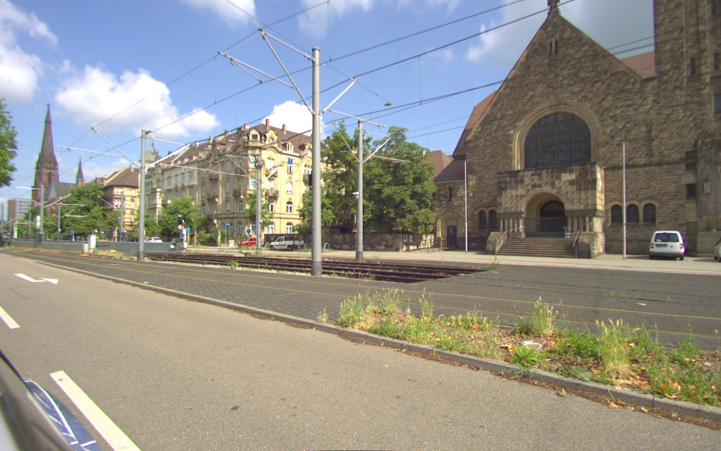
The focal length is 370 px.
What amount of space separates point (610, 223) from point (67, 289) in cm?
3445

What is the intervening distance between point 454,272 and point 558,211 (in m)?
23.0

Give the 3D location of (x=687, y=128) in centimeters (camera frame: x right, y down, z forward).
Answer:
(2397, -671, 2699)

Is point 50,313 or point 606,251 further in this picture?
point 606,251

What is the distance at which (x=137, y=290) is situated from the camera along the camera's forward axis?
9692 millimetres

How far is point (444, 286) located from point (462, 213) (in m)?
29.9

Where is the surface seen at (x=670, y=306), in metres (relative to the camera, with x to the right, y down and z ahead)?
(5.54, 1.41, 6.58)

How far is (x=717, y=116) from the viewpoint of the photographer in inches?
1023

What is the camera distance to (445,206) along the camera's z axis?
1549 inches

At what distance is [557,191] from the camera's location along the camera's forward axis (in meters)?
29.2

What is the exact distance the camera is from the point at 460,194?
38.4m

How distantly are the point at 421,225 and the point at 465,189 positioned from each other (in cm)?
671

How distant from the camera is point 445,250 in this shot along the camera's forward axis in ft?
119

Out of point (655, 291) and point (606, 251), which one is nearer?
point (655, 291)

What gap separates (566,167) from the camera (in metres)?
28.8

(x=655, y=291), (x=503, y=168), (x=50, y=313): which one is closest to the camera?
(x=50, y=313)

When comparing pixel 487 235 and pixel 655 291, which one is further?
pixel 487 235

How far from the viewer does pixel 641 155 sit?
28.7 meters

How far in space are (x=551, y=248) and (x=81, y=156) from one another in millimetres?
30915

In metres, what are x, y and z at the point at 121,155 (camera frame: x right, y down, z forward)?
(-13.29, -3.82, 21.34)

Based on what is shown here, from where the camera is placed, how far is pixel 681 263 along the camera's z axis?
2180 centimetres

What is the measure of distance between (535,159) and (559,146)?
7.16 ft

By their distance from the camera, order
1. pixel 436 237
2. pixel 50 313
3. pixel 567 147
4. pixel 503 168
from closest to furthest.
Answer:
1. pixel 50 313
2. pixel 567 147
3. pixel 503 168
4. pixel 436 237
